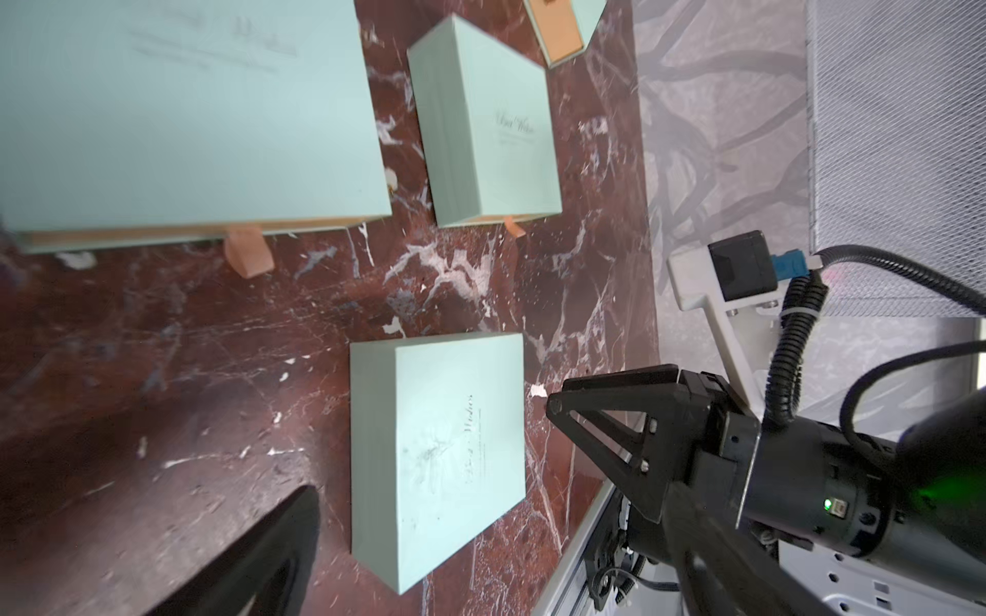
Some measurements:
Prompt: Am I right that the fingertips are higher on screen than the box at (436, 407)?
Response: no

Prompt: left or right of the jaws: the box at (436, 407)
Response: left

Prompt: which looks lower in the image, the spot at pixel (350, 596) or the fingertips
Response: the spot at pixel (350, 596)

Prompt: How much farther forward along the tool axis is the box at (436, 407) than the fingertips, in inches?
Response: 2.2 inches

